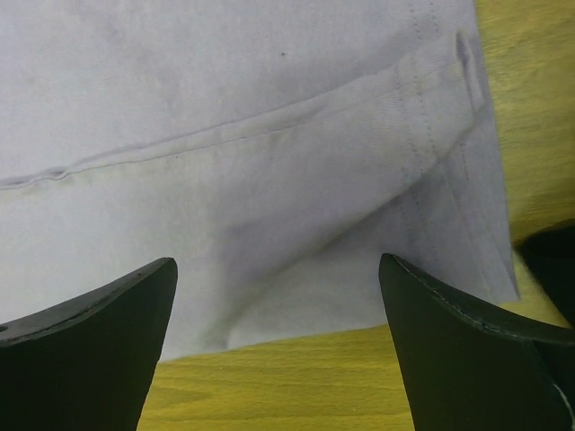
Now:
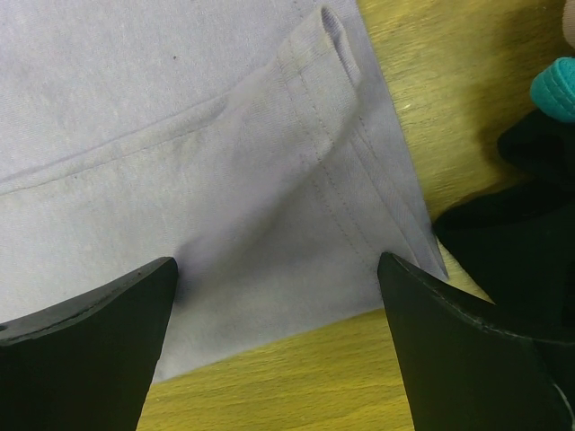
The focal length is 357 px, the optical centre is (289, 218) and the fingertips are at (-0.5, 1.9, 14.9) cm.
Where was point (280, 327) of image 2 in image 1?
[337, 318]
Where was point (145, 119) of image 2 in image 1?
[246, 110]
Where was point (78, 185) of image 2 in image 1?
[177, 164]
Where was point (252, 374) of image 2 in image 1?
[313, 360]
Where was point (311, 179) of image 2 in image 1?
[409, 190]
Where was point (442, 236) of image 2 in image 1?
[528, 259]
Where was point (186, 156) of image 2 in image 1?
[280, 150]
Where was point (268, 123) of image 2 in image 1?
[372, 133]
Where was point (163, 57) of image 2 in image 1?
[271, 53]
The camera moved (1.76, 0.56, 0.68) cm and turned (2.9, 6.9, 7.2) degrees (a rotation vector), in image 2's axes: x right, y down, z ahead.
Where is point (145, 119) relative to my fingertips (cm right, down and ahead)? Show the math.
Match in image 1: (246, 110)
Lens distortion: small
With the camera's turn undone = (246, 110) rotated by (-2.9, -6.9, -7.2) degrees = (190, 136)
Parallax in x = 190 - 145 = 45 px
Pixels from centre = 190 - 289 = -99 px
Depth = (focal length · move right - pixels from centre · move ahead) / parallax = (357 · 1.76 - (-99) · 0.68) / 45 = (628.32 - (-67.32)) / 45 = 695.64 / 45 = 15.5 cm
Right of the camera = (x - centre x) · depth / focal length = (145 - 289) · 15.5 / 357 = -6.3 cm
Down from the camera = (y - centre y) · depth / focal length = (119 - 218) · 15.5 / 357 = -4.3 cm
From the fingertips = (right, down, depth) - fingertips = (-6.3, -4.3, 15.5) - (-0.5, 1.9, 14.9) = (-5.8, -6.2, 0.6) cm
Between the fingers? no
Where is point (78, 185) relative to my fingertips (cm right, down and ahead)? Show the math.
Match in image 1: (177, 164)
Lens distortion: small
With the camera's turn undone = (177, 164) rotated by (-2.9, -6.9, -7.2) degrees = (123, 198)
Parallax in x = 123 - 78 = 45 px
Pixels from centre = 123 - 289 = -166 px
Depth = (focal length · move right - pixels from centre · move ahead) / parallax = (357 · 1.76 - (-166) · 0.68) / 45 = (628.32 - (-112.88)) / 45 = 741.2 / 45 = 16.5 cm
Right of the camera ≈ -9.9 cm
Down from the camera ≈ -1.5 cm
From the fingertips = (right, down, depth) - fingertips = (-9.9, -1.5, 16.5) - (-0.5, 1.9, 14.9) = (-9.4, -3.4, 1.6) cm
Between the fingers? no
